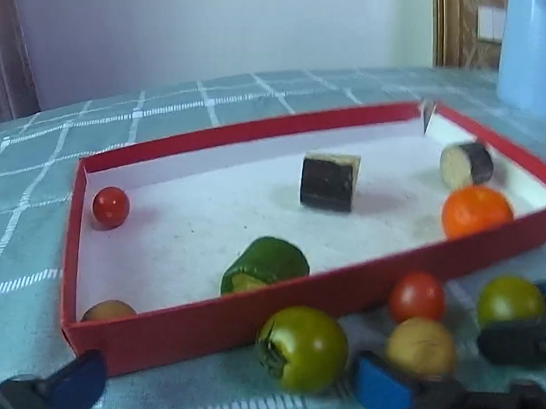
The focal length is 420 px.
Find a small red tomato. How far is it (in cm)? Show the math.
Pixel: (110, 208)
Edges: (110, 186), (110, 229)
Apparent size = 229 − 186 = 43 px
True size ≈ 3.0 cm
Distance = focal length × true size ÷ apparent size = 420 × 3.0 ÷ 43 = 29.3 cm
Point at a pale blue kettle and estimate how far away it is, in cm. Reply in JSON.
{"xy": [542, 38], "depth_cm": 40.5}
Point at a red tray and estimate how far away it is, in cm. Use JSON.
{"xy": [185, 342], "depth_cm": 17.1}
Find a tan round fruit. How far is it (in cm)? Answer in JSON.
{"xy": [420, 347], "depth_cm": 14.1}
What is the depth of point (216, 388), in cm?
16.7
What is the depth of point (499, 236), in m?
0.19
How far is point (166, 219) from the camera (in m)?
0.28
